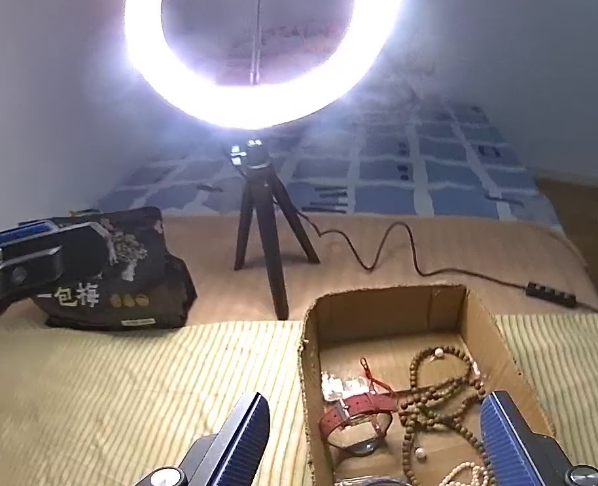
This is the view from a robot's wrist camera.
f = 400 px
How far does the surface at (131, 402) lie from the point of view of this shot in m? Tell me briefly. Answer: Around 0.373 m.
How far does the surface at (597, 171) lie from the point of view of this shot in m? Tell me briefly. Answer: Around 1.464 m.
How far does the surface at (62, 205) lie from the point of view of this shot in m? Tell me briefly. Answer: Around 0.780 m.
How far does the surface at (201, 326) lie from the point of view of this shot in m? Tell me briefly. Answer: Around 0.460 m.
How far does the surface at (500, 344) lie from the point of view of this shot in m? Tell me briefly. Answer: Around 0.313 m.
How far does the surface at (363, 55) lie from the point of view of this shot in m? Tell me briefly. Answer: Around 0.360 m.
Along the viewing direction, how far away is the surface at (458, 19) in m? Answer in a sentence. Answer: Its depth is about 1.319 m.
